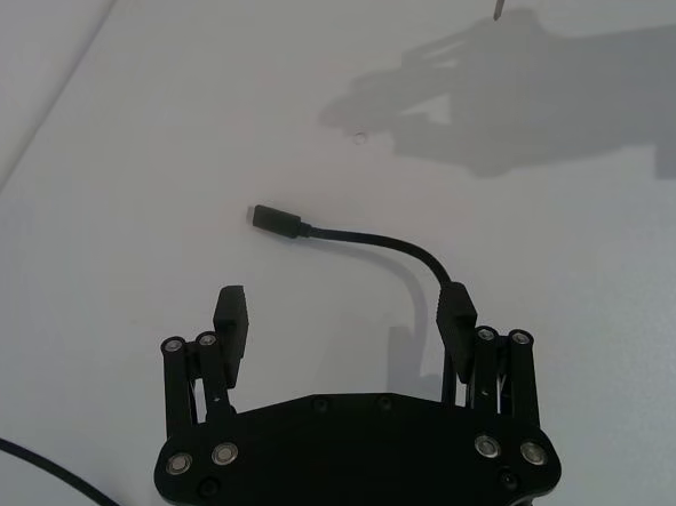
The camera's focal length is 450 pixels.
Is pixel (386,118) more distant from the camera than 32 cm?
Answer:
no
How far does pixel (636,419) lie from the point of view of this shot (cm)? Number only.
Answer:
17.1
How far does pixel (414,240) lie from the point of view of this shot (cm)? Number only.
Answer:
21.5
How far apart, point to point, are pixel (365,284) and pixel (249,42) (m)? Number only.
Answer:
0.185
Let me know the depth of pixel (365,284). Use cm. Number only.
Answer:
21.8
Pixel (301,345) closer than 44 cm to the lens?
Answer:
yes
